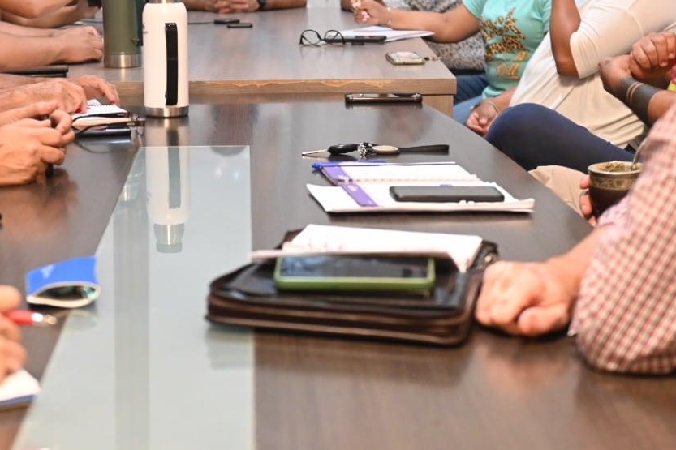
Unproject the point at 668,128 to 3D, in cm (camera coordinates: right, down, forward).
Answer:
(30, -9, 119)

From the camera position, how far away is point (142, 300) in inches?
53.4

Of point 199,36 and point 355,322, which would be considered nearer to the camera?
point 355,322

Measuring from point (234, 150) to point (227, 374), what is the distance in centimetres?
109

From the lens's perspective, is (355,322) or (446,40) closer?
(355,322)

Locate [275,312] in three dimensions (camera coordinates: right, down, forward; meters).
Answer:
(-0.06, 0.08, 1.24)

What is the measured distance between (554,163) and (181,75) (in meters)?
1.05

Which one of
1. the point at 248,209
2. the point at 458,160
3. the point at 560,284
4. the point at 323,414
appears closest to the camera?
the point at 323,414

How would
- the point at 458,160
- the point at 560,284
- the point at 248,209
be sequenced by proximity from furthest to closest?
the point at 458,160 → the point at 248,209 → the point at 560,284

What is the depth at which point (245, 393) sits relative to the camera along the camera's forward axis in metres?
1.11

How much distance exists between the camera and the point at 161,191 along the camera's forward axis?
1.90 metres

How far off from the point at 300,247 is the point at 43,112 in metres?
1.10

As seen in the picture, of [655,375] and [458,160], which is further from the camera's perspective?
[458,160]

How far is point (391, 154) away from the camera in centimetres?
216

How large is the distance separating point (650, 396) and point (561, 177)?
1574 mm

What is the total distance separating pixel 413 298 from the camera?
1.25 m

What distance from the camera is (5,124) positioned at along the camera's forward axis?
2.25m

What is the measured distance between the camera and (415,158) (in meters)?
2.13

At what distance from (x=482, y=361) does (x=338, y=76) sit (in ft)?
6.04

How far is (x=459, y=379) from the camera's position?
116 centimetres

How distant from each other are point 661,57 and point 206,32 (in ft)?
5.20

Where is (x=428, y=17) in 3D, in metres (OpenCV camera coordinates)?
(0.32, -0.74, 4.60)

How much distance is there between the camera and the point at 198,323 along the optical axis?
1282mm
